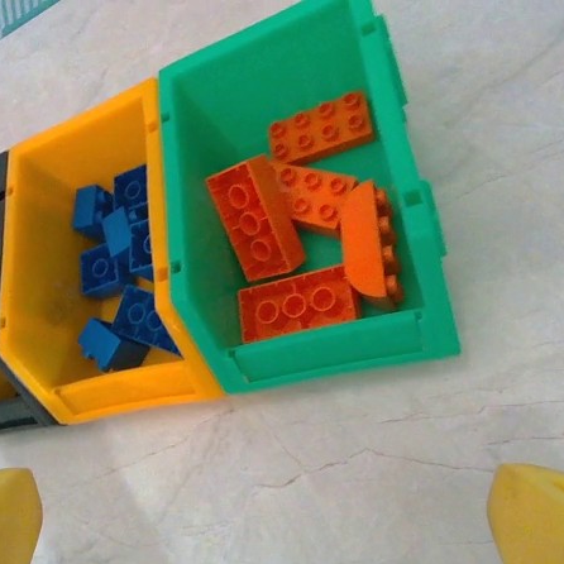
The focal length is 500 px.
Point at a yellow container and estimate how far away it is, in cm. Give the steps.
Pixel: (110, 139)
Edges: (57, 126), (119, 413)
Apparent span = √((119 - 57)² + (413 - 126)²) = 294 px
Actual span ≈ 18.1 cm
Distance = focal length · actual span / apparent span = 500 · 18.1 / 294 = 30.8 cm
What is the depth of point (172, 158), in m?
0.256
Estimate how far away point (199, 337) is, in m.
0.241
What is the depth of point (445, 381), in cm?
24.7
